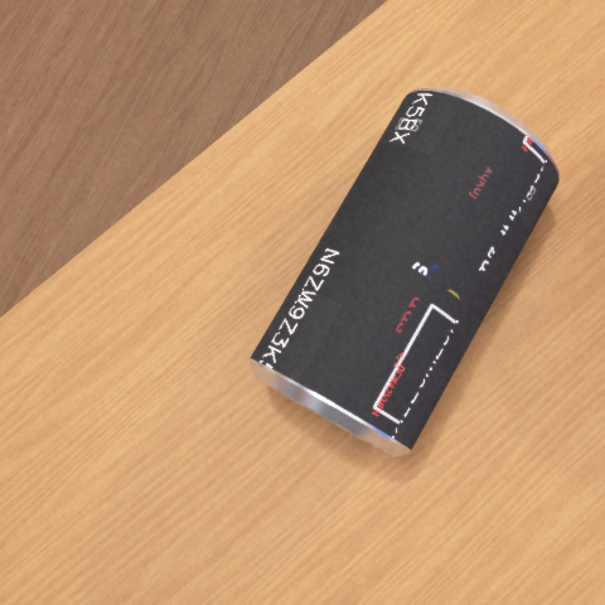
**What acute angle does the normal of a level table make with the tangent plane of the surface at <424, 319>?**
about 62 degrees

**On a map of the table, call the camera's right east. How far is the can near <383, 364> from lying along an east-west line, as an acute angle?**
about 60 degrees

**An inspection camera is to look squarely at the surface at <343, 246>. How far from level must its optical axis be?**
about 51 degrees

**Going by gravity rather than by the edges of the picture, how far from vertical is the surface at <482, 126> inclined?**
about 88 degrees

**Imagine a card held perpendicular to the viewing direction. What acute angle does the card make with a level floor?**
about 11 degrees

